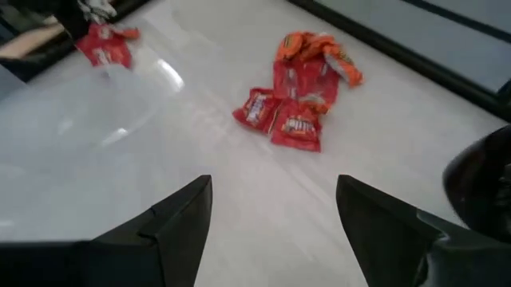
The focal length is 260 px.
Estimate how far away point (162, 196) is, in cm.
39.4
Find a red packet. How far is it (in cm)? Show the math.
Position in the image: (254, 115)
Endpoints: (249, 126), (263, 89)
Size in the image = sqrt((263 - 249)^2 + (126 - 89)^2) = 40 px
Real size: about 6.3 cm
Distance = focal length * real size / size in the image = 260 * 6.3 / 40 = 41.0 cm
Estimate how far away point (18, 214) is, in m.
0.426
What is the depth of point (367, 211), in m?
0.084
